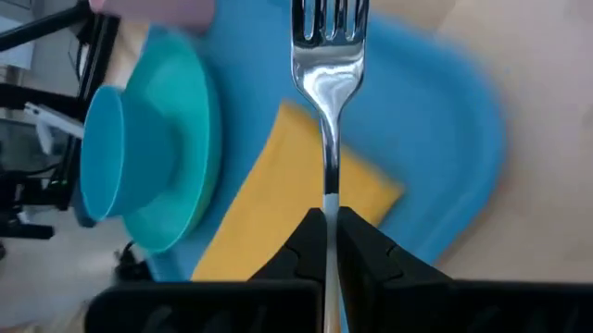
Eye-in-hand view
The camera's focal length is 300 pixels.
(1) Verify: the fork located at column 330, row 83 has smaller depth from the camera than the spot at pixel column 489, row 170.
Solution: yes
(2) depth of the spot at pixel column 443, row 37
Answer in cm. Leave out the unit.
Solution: 18.2
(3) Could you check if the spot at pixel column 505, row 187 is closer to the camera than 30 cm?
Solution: yes
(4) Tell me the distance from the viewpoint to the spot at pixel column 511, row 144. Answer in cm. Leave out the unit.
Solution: 15.9
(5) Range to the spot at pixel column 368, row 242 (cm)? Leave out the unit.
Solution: 7.5
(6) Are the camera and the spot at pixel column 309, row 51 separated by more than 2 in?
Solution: yes
